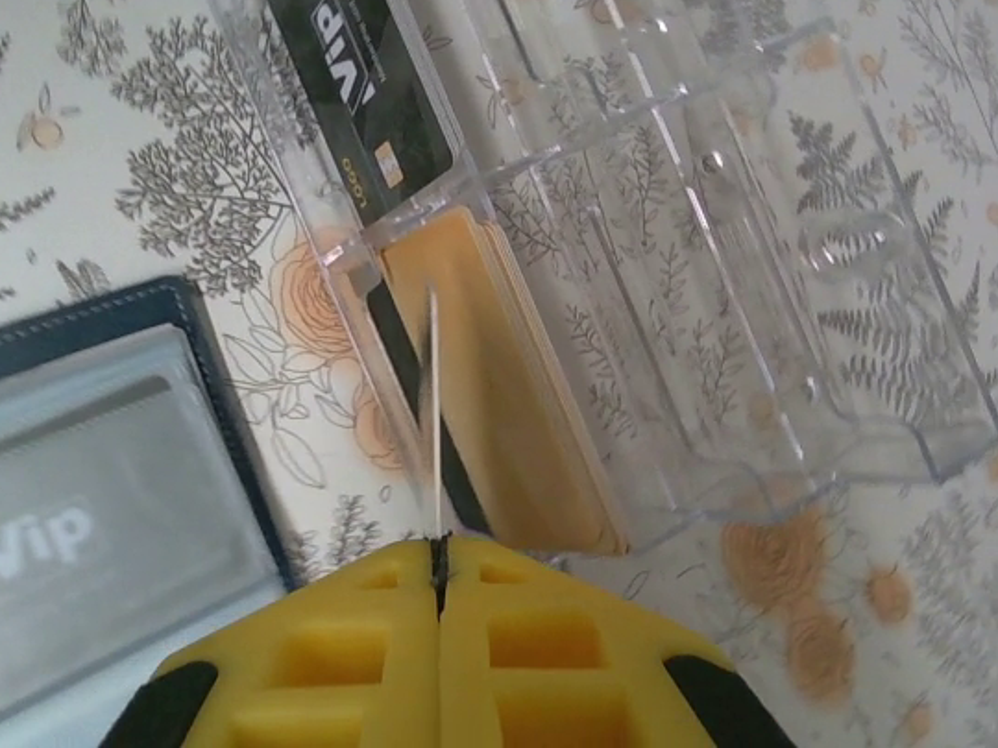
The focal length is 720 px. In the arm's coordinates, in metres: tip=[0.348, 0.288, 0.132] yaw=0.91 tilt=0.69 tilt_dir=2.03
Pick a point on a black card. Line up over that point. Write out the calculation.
Black card: at (339, 26)
Spot straight below the gripper: (292, 503)
Error right in the image ≈ 0.003 m
Error up in the image ≈ 0.123 m
Image right, in the arm's axes = (cos(yaw), sin(yaw)) = (cos(0.91), sin(0.91)) = (0.614, 0.790)
Image up, in the arm's axes = (-sin(yaw), cos(yaw)) = (-0.790, 0.614)
Move = error right · image right + error up · image up = 0.003 · (0.614, 0.790) + 0.123 · (-0.790, 0.614) = (-0.095, 0.078) m
Goal = tip + move = (0.348, 0.288) + (-0.095, 0.078) = (0.253, 0.366) m
Length of the move = √((-0.095)² + 0.078²) = 0.123 m
Lined up before moving (within 0.02 m)? 0.123 ≥ 0.02, so no
